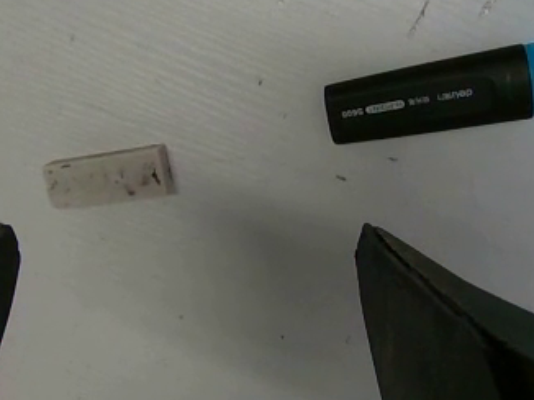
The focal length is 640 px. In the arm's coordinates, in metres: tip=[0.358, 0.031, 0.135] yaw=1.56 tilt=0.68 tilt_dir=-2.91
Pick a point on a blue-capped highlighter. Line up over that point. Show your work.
Blue-capped highlighter: pixel (520, 81)
Where the gripper would land: (256, 142)
Error right in the image ≈ 0.097 m
Error up in the image ≈ 0.029 m
Image right, in the arm's axes = (cos(yaw), sin(yaw)) = (cos(1.56), sin(1.56)) = (0.011, 1.000)
Image up, in the arm's axes = (-sin(yaw), cos(yaw)) = (-1.000, 0.011)
Move = error right × image right + error up × image up = 0.097 × (0.011, 1.000) + 0.029 × (-1.000, 0.011) = (-0.028, 0.097) m
Goal = tip + move = (0.358, 0.031) + (-0.028, 0.097) = (0.330, 0.128) m
Length of the move = √((-0.028)² + 0.097²) = 0.101 m
Lined up before the move (within 0.02 m)? 0.101 ≥ 0.02, so no
